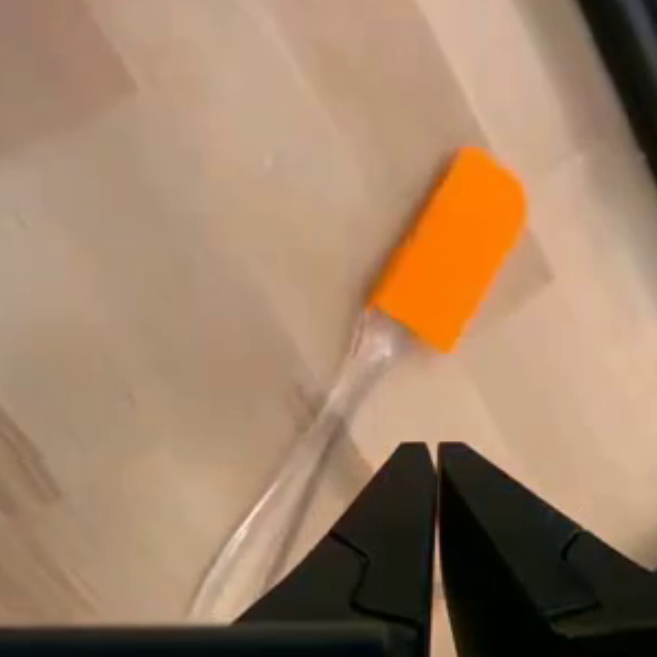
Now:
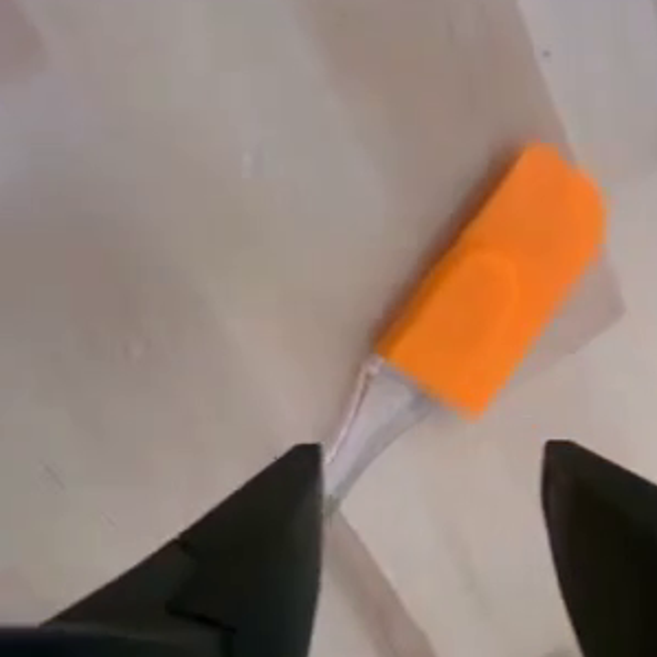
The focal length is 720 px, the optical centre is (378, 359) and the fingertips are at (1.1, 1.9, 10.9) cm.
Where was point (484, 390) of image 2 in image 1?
[453, 327]
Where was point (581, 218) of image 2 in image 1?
[508, 201]
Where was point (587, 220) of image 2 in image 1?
[513, 202]
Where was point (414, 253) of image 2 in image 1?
[389, 229]
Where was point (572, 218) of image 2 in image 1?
[501, 199]
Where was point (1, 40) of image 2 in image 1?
[107, 83]
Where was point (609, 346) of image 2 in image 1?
[546, 304]
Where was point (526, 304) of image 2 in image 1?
[476, 264]
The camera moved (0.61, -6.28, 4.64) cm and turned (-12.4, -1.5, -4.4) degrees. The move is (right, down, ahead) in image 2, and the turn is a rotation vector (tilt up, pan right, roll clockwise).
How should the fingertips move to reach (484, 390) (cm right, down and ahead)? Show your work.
In image 1: (453, 327)
Lens distortion: small
Corrected for the turn = (453, 327) rotated by (12.4, 1.5, 4.4) degrees = (483, 174)
Parallax in y = 174 - 390 = -216 px
Pixels from centre = 174 - 359 = -185 px
Depth = (focal length · move down - pixels from centre · move ahead) / parallax = (720 · (-6.28) - (-185) · 4.64) / (-216) = (-4521.6 - (-858.4)) / (-216) = -3663.2 / (-216) = 17.0 cm
Right of the camera = (x - centre x) · depth / focal length = (484 - 378) · 17.0 / 720 = 2.5 cm
Down from the camera = (y - centre y) · depth / focal length = (390 - 359) · 17.0 / 720 = 0.7 cm
From the fingertips = (right, down, depth) - fingertips = (2.5, 0.7, 17.0) - (1.1, 1.9, 10.9) = (1.4, -1.2, 6.1) cm
Between the fingers? no
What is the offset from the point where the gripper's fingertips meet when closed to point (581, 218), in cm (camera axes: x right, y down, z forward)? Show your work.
In image 1: (508, 201)
Lens distortion: small
Corrected for the turn = (508, 201) rotated by (12.4, 1.5, 4.4) degrees = (557, 38)
Parallax in y = 38 - 218 = -180 px
Pixels from centre = 38 - 359 = -321 px
Depth = (focal length · move down - pixels from centre · move ahead) / parallax = (720 · (-6.28) - (-321) · 4.64) / (-180) = (-4521.6 - (-1489.44)) / (-180) = -3032.16 / (-180) = 16.8 cm
Right of the camera = (x - centre x) · depth / focal length = (581 - 378) · 16.8 / 720 = 4.7 cm
Down from the camera = (y - centre y) · depth / focal length = (218 - 359) · 16.8 / 720 = -3.3 cm
From the fingertips = (right, down, depth) - fingertips = (4.7, -3.3, 16.8) - (1.1, 1.9, 10.9) = (3.6, -5.2, 5.9) cm
Between the fingers? no
